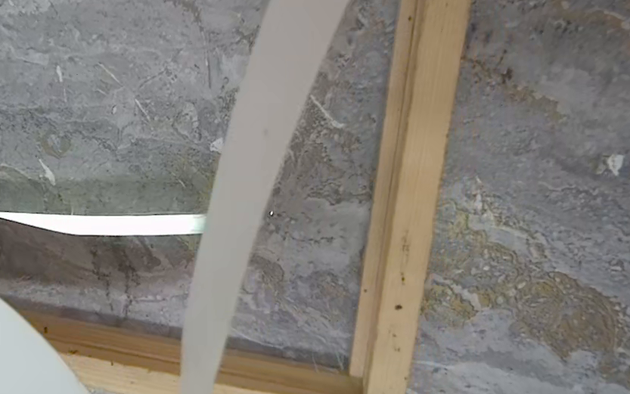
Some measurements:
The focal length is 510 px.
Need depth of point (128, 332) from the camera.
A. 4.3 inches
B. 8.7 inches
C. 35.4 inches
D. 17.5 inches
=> B.
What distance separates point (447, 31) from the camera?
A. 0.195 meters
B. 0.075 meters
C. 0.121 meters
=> A.
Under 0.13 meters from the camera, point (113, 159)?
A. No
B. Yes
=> A.
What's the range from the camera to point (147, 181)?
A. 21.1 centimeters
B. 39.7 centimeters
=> A.
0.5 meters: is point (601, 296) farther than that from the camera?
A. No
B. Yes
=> A.
